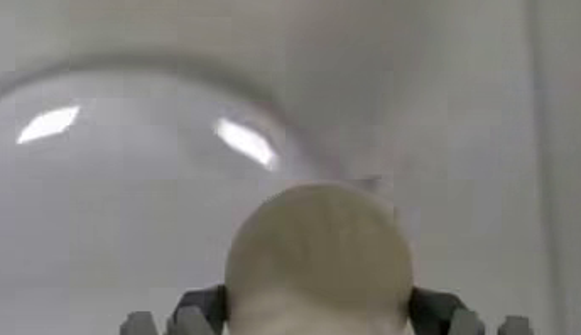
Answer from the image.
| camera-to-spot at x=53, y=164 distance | 35.4 cm |
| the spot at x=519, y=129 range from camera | 44.7 cm |
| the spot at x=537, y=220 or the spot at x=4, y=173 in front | the spot at x=4, y=173 |
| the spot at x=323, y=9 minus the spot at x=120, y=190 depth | 5.6 cm |
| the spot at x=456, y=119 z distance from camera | 43.6 cm |
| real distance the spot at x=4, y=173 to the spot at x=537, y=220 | 39.1 cm |
